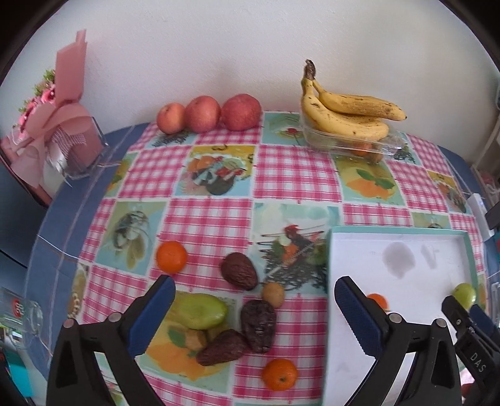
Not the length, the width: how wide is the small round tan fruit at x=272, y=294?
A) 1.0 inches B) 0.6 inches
A
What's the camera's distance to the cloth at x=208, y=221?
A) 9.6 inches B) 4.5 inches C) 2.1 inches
A
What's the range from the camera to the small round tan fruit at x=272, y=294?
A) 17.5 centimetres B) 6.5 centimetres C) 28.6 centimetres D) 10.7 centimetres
A
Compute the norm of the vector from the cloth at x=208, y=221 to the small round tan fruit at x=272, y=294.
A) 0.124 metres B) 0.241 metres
A
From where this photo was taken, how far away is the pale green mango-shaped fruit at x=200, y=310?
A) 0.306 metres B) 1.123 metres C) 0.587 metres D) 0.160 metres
D
